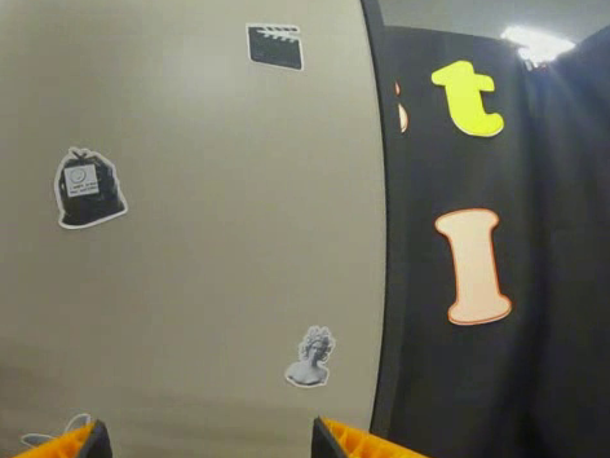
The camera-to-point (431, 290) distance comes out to 93 cm.
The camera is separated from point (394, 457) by 11 cm.
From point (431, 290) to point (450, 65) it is 90 cm.
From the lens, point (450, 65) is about 129 cm away.
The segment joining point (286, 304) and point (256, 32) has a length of 19 cm.
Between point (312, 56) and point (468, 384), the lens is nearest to point (312, 56).
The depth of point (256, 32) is 24 cm.
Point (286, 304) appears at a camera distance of 23 cm.
